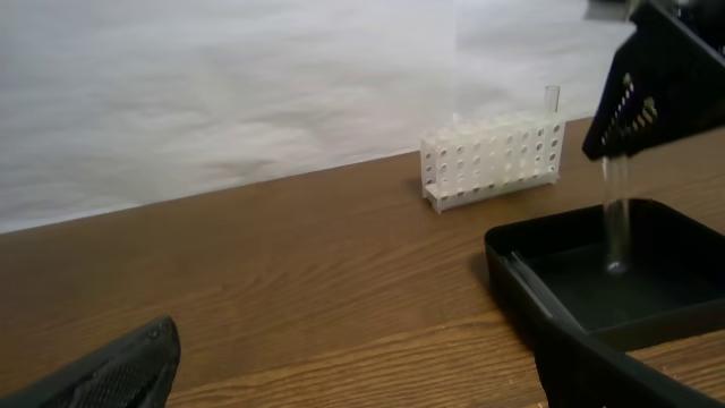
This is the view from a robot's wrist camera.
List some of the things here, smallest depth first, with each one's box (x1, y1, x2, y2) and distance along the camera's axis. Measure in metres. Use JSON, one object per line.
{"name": "black plastic tray", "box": [485, 199, 725, 351], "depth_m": 0.316}
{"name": "white test tube rack", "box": [420, 87, 565, 213], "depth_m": 0.457}

